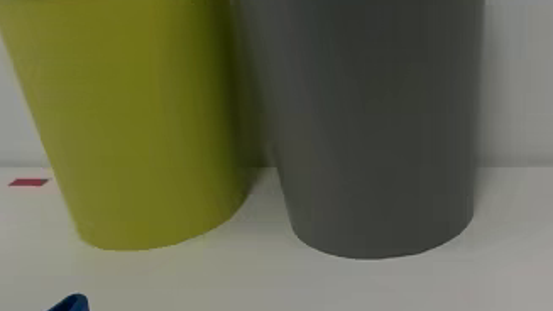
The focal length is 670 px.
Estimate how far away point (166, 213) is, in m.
0.55
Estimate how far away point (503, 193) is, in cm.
58.0
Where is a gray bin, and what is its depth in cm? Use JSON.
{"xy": [367, 81], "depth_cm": 44.6}
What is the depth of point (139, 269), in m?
0.53
